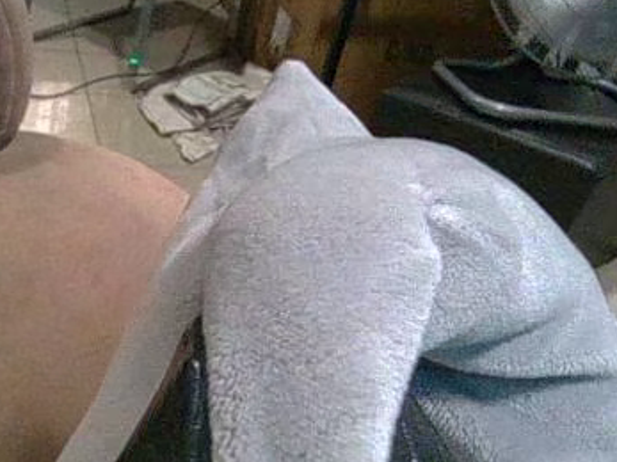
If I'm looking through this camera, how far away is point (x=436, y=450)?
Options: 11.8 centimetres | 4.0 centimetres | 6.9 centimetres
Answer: 6.9 centimetres
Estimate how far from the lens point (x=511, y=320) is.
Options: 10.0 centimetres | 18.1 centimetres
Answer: 10.0 centimetres
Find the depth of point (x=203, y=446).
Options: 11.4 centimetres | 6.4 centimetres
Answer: 6.4 centimetres
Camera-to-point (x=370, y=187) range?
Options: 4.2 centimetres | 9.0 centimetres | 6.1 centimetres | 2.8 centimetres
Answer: 9.0 centimetres
